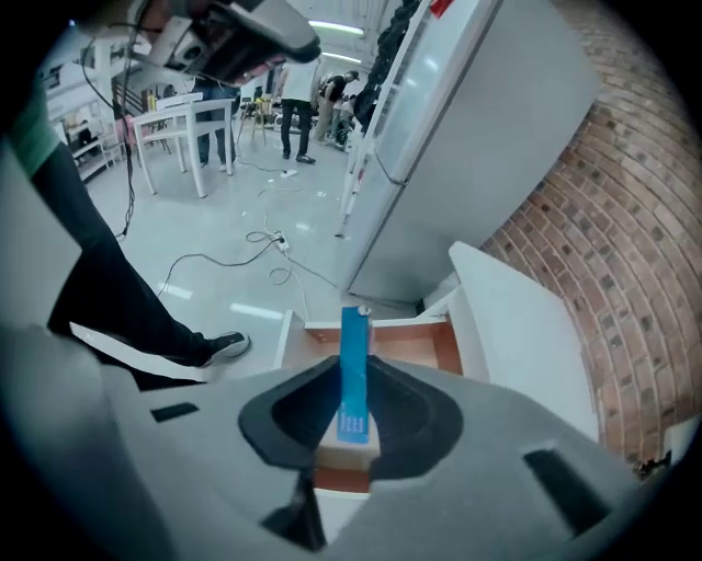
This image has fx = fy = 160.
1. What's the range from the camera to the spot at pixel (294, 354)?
That's 0.257m.
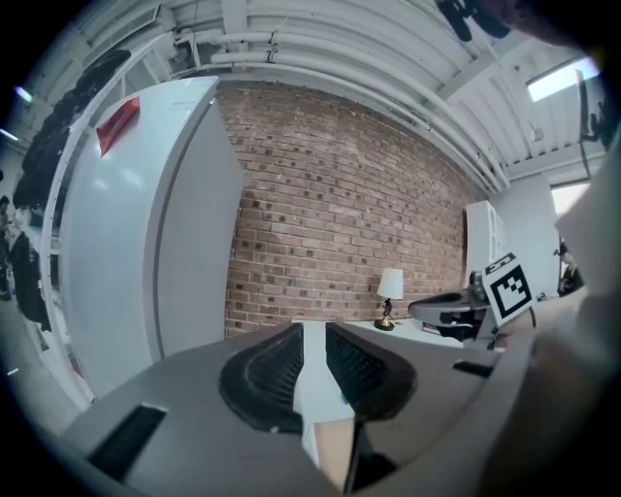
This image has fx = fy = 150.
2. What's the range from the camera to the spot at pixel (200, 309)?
That's 0.420m.
